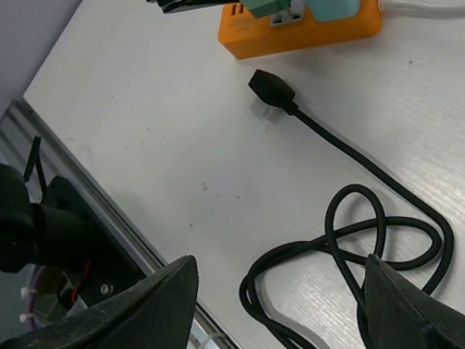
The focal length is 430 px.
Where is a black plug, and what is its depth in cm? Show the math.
Pixel: (267, 85)
Endpoints: (250, 79), (293, 100)
Size in the image = √((293 − 250)² + (100 − 79)²) = 48 px
True size ≈ 4.4 cm
Distance = focal length × true size ÷ size in the image = 430 × 4.4 ÷ 48 = 39.4 cm
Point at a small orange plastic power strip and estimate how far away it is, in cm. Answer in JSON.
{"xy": [247, 36], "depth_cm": 40.6}
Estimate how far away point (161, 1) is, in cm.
30.9
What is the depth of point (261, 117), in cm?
41.5
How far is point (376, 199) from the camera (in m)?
0.325
